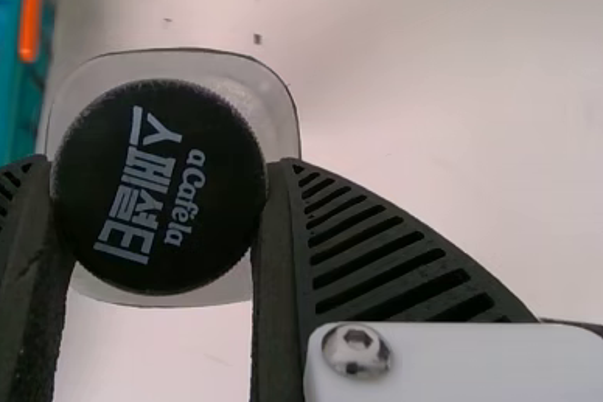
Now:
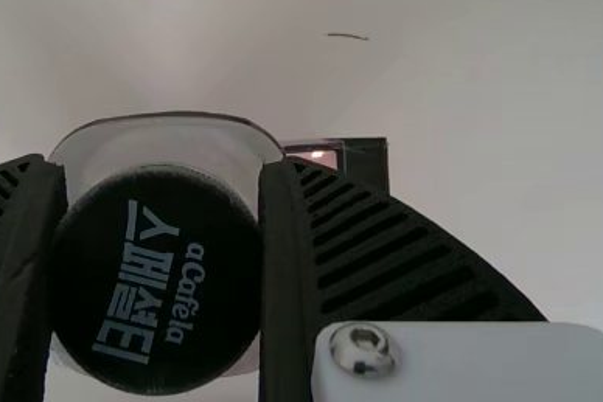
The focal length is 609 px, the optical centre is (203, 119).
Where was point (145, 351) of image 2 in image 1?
moved
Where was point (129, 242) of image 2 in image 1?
moved
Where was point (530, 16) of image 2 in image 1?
out of view
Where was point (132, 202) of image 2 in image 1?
moved
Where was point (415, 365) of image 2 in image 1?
on the gripper
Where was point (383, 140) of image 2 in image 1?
out of view
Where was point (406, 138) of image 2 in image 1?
out of view
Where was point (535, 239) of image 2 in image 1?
out of view
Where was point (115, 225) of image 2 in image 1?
moved
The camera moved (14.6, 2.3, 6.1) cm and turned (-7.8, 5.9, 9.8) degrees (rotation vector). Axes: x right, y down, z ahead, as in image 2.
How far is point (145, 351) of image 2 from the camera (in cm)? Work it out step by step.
Match in image 1: it moved, so can't triangulate
Estimated depth ≈ 10.8 cm
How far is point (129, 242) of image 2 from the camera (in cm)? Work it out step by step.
Match in image 1: it moved, so can't triangulate
Estimated depth ≈ 10.7 cm
